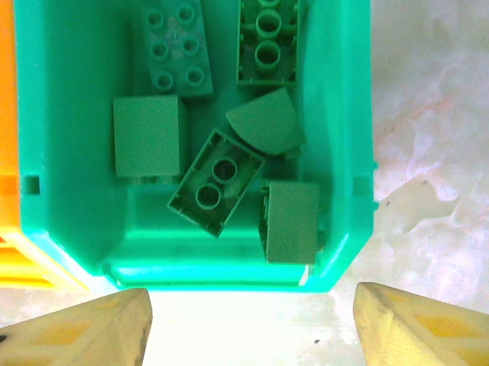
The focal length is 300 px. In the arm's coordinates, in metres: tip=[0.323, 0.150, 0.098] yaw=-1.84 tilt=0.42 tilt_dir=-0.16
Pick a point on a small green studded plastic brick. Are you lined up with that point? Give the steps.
Small green studded plastic brick: at (150, 123)
Where the gripper would land: (256, 261)
Offset right in the image: about -0.049 m
Offset up in the image: about 0.065 m
Image right, in the arm's axes = (cos(yaw), sin(yaw)) = (cos(-1.84), sin(-1.84)) = (-0.266, -0.964)
Image up, in the arm's axes = (-sin(yaw), cos(yaw)) = (0.964, -0.266)
Move = offset right * image right + offset up * image up = -0.049 * (-0.266, -0.964) + 0.065 * (0.964, -0.266) = (0.076, 0.030) m
Goal = tip + move = (0.323, 0.150) + (0.076, 0.030) = (0.399, 0.180) m
Distance to move = sqrt(0.076^2 + 0.030^2) = 0.082 m
Lined up (within 0.02 m)? 0.082 >= 0.02, so no
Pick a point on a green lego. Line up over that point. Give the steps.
Green lego: at (225, 168)
Where the gripper would land: (256, 261)
Offset right in the image: about -0.015 m
Offset up in the image: about 0.044 m
Image right, in the arm's axes = (cos(yaw), sin(yaw)) = (cos(-1.84), sin(-1.84)) = (-0.266, -0.964)
Image up, in the arm's axes = (-sin(yaw), cos(yaw)) = (0.964, -0.266)
Move = offset right * image right + offset up * image up = -0.015 * (-0.266, -0.964) + 0.044 * (0.964, -0.266) = (0.046, 0.003) m
Goal = tip + move = (0.323, 0.150) + (0.046, 0.003) = (0.369, 0.153) m
Distance to move = sqrt(0.046^2 + 0.003^2) = 0.046 m
Lined up to begin with (within 0.02 m)? 0.046 >= 0.02, so no
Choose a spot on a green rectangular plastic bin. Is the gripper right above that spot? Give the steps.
Green rectangular plastic bin: at (109, 228)
Where the gripper would land: (256, 261)
Offset right in the image: about -0.072 m
Offset up in the image: about 0.015 m
Image right, in the arm's axes = (cos(yaw), sin(yaw)) = (cos(-1.84), sin(-1.84)) = (-0.266, -0.964)
Image up, in the arm's axes = (-sin(yaw), cos(yaw)) = (0.964, -0.266)
Move = offset right * image right + offset up * image up = -0.072 * (-0.266, -0.964) + 0.015 * (0.964, -0.266) = (0.034, 0.065) m
Goal = tip + move = (0.323, 0.150) + (0.034, 0.065) = (0.357, 0.215) m
Distance to move = sqrt(0.034^2 + 0.065^2) = 0.073 m
Lined up (within 0.02 m)? 0.073 >= 0.02, so no
